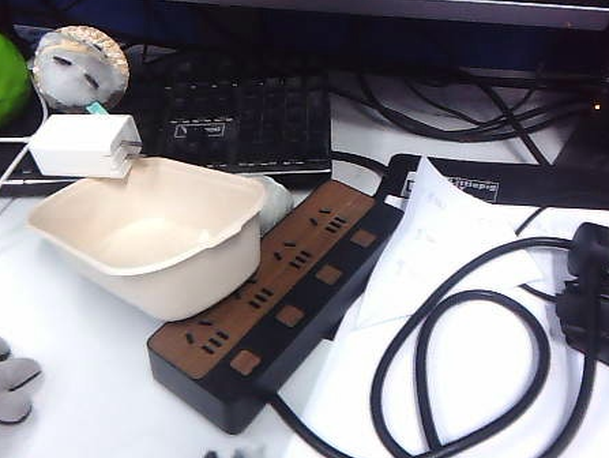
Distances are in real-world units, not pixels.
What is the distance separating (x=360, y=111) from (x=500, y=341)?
27.8 cm

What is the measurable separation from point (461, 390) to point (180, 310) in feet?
0.580

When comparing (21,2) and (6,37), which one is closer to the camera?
(6,37)

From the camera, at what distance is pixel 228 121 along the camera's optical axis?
52.3 centimetres

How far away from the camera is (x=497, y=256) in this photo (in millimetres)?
458

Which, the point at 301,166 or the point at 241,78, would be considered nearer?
the point at 301,166

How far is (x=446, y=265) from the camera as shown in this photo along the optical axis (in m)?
0.451

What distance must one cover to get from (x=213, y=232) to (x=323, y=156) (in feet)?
0.363

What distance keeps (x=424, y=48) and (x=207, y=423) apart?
0.440 meters

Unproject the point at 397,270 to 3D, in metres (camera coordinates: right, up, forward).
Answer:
(0.066, -0.029, 0.443)

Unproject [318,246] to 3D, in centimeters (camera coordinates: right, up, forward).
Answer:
(0.9, -1.2, 42.5)

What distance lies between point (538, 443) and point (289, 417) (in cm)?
14.2

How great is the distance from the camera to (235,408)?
0.345 m

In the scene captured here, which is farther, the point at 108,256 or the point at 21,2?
the point at 21,2

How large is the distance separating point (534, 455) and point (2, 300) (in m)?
0.361

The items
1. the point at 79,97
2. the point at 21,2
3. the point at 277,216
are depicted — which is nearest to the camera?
the point at 277,216

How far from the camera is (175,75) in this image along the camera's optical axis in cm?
56.2

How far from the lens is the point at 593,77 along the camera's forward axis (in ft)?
2.035

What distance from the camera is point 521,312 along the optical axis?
1.387 ft

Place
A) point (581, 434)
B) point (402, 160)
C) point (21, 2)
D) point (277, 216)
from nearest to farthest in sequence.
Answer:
point (581, 434) → point (277, 216) → point (402, 160) → point (21, 2)

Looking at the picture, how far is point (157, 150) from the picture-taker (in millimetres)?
502

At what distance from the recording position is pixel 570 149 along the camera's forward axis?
1.795 feet

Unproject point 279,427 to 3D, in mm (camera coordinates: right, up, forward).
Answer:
(-15, -117, 367)
